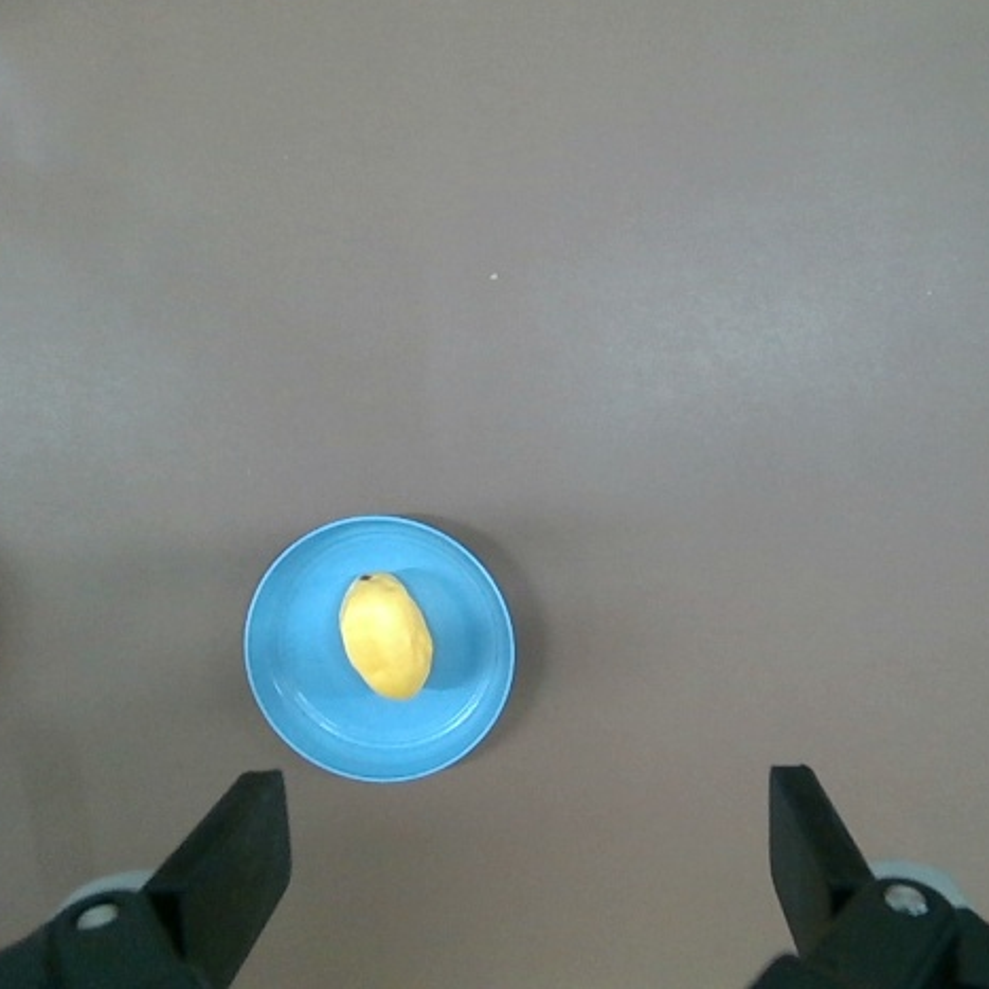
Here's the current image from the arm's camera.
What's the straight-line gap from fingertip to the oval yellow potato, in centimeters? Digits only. 40.1
